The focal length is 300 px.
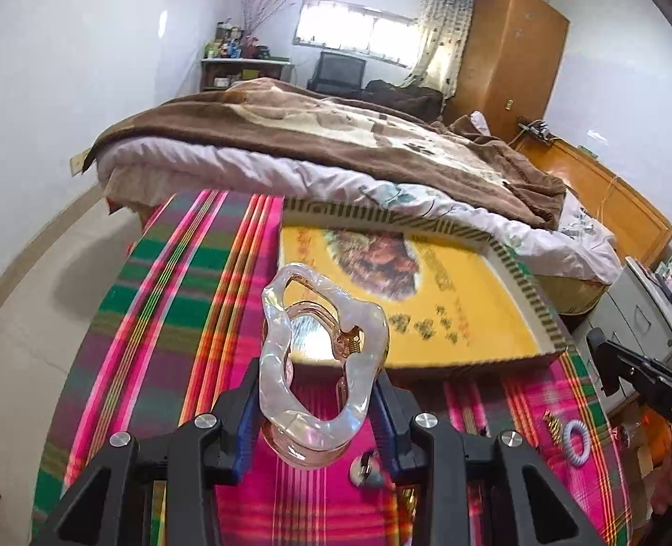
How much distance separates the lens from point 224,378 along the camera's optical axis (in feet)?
0.638

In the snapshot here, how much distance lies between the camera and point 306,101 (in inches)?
46.48

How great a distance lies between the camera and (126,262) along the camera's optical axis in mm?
251

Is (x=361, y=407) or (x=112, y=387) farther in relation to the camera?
(x=112, y=387)

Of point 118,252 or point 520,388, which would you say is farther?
point 118,252

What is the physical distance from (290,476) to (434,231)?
0.361m

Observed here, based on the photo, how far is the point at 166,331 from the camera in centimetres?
20.9

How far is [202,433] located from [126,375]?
164mm

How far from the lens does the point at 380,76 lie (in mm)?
2292

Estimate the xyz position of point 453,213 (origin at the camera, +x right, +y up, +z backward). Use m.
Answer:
(0.290, 0.147, -0.674)

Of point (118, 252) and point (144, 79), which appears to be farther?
point (144, 79)

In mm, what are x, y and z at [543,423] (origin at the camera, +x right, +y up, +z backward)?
(216, -148, -216)

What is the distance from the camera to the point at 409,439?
7.0 centimetres

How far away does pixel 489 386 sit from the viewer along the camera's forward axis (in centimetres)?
24.2

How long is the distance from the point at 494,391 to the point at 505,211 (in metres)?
0.772

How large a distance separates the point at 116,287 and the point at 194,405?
0.486ft

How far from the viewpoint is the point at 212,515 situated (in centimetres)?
4.1
